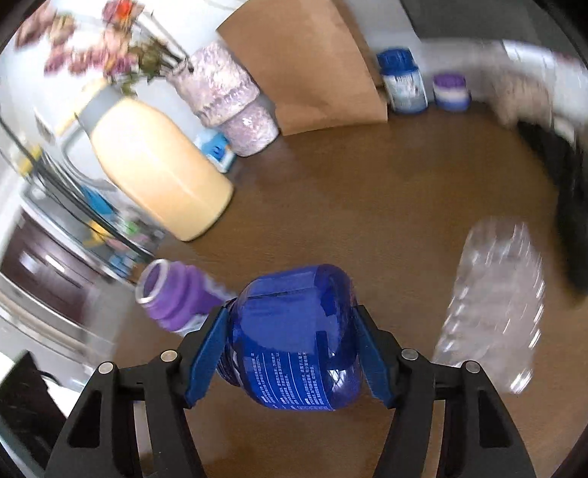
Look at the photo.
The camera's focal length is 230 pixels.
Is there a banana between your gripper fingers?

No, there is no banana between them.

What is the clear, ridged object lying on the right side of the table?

It looks like an empty clear plastic bottle or container.

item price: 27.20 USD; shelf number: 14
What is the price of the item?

The item's price is 27.20 USD.

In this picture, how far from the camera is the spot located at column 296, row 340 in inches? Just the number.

3.5

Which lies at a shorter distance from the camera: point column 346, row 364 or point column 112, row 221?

point column 346, row 364

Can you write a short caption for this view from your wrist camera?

A robot gripper with blue-padded fingers closes around a shiny dark blue object above a cluttered brown table.

